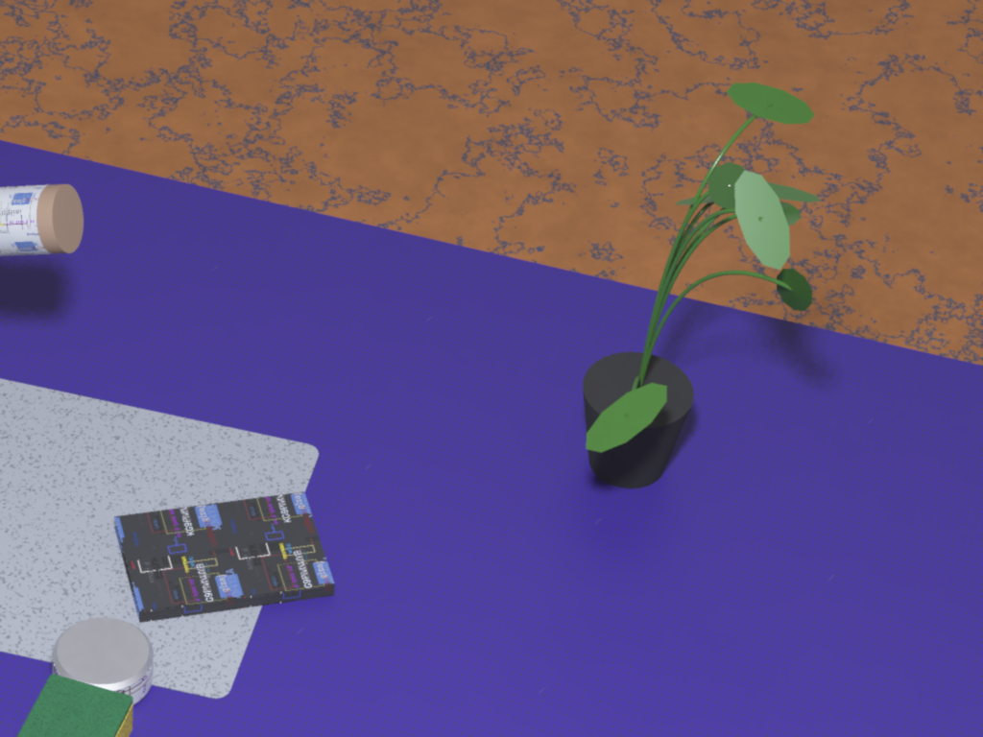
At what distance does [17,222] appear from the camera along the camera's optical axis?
281.5 centimetres

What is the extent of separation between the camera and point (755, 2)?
5063mm

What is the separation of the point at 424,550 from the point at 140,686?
31.3cm

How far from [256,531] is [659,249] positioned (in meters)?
1.748

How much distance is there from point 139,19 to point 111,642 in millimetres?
2235

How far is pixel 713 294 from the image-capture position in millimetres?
4546

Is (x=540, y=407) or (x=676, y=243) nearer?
(x=676, y=243)

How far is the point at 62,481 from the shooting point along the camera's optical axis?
298.8 centimetres

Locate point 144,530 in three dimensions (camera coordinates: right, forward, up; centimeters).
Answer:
(-30.8, 293.3, -14.3)

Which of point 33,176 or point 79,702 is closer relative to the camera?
point 79,702

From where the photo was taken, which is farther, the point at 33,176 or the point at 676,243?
the point at 33,176

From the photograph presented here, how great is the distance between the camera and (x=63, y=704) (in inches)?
107.80

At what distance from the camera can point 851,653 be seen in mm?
2914

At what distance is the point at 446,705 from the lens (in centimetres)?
282.8

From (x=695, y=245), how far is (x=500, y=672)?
0.408 m

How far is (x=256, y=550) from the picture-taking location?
115.19 inches

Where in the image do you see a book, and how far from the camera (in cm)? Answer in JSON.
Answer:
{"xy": [223, 557], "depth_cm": 291.6}

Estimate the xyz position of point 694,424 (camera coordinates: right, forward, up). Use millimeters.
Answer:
(191, 3116, -53)
